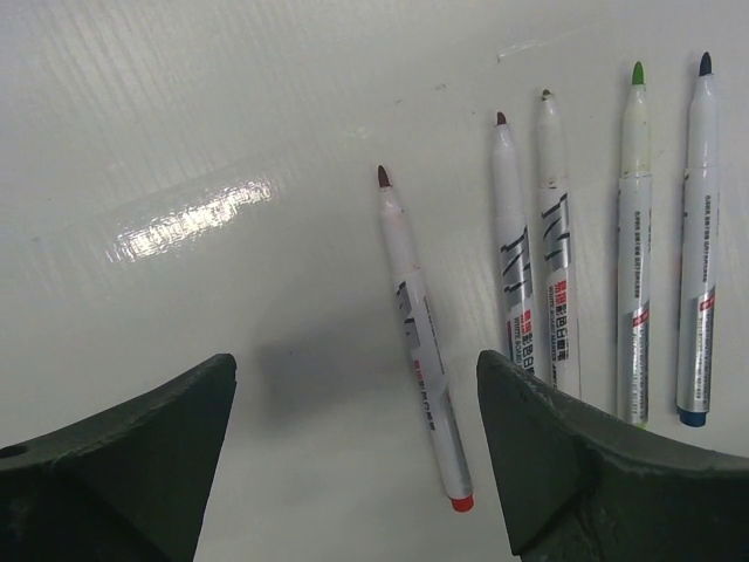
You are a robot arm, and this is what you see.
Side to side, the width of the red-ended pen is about 1.1 centimeters.
